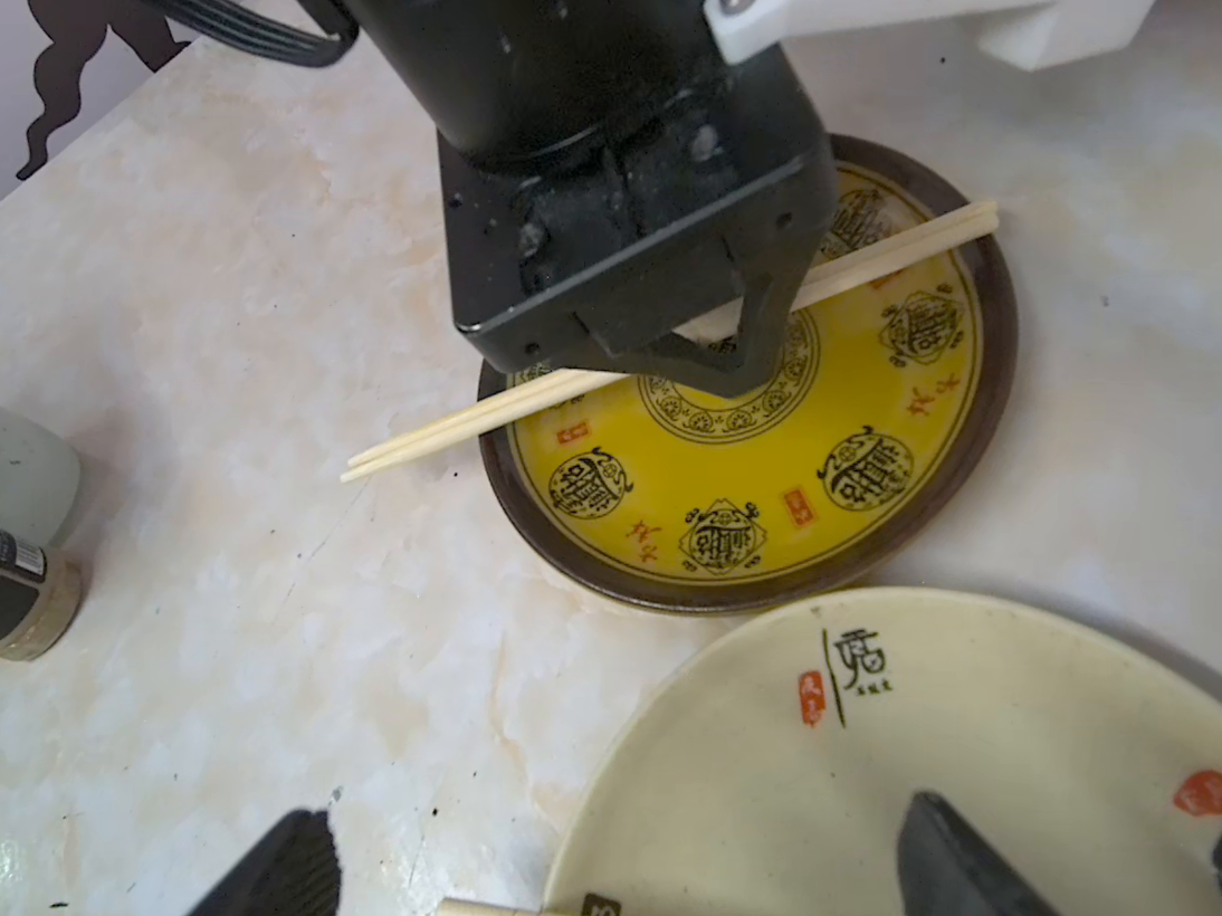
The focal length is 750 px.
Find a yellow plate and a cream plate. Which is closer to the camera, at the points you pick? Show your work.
Yellow plate: pixel (695, 503), depth ≈ 20.5 cm
Cream plate: pixel (867, 698), depth ≈ 16.5 cm
Depths: 16.5 < 20.5
Closer: cream plate
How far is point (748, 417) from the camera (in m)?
0.21
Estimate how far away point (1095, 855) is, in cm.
14.0
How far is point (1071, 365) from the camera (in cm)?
19.1
